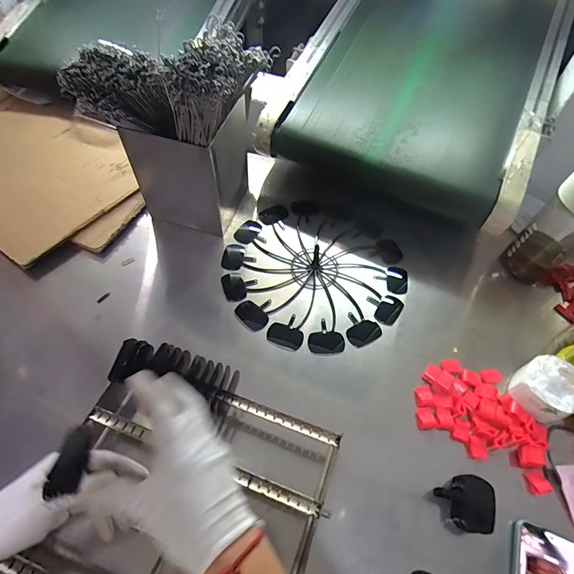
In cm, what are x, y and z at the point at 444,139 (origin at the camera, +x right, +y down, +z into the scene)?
(28.9, -27.1, 67.8)

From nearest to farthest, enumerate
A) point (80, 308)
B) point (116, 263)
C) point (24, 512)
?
point (24, 512) → point (80, 308) → point (116, 263)

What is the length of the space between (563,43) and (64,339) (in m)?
1.09

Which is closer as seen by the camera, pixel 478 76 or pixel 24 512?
pixel 24 512

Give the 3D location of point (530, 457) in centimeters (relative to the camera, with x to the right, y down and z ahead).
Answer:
(32.7, 23.0, 49.6)

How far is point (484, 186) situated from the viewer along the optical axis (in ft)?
2.19

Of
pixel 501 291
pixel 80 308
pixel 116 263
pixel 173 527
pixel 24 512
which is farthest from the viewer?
pixel 501 291

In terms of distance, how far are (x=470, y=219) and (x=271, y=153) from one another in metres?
0.41

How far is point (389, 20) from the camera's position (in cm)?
80.3

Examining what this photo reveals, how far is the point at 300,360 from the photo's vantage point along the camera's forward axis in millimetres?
586

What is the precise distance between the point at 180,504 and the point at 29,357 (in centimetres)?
44.1

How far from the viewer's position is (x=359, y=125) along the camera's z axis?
27.13 inches

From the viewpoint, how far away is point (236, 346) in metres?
0.59

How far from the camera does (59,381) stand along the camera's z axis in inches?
23.05

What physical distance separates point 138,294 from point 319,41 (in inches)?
25.15

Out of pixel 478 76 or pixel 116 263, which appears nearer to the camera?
pixel 116 263

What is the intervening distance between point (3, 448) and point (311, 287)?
0.54m

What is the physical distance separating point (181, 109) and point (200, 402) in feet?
1.16

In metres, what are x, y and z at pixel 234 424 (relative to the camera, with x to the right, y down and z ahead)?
(-0.081, 0.210, 0.564)

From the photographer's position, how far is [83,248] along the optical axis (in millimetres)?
667

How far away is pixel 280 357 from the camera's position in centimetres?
59.0

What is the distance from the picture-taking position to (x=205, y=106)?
457 mm

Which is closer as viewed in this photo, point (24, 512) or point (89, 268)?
point (24, 512)
